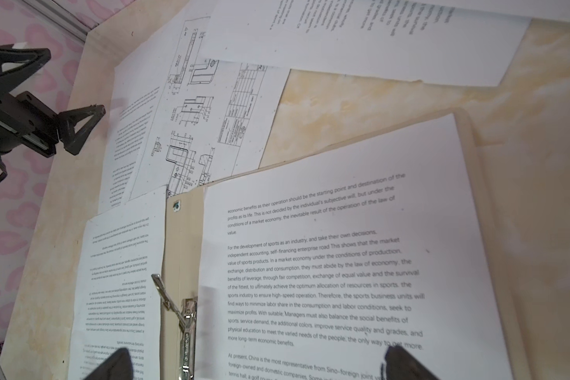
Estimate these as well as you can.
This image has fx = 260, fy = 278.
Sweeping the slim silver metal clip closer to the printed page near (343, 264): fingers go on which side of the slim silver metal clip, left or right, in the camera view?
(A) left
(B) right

A

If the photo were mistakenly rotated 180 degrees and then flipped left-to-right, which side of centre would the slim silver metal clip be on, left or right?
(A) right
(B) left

B

